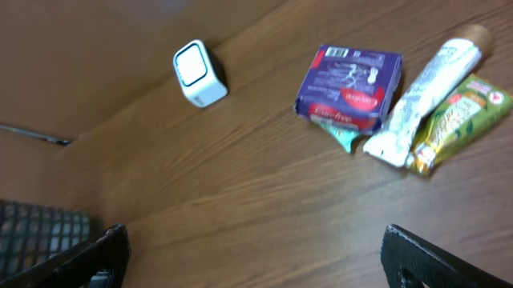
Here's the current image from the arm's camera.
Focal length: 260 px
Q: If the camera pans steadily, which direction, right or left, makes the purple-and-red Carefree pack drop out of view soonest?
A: left
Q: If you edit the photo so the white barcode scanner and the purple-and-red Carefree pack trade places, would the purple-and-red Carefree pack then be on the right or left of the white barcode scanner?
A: left
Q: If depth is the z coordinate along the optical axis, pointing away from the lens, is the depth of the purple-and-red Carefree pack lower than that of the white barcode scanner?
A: yes
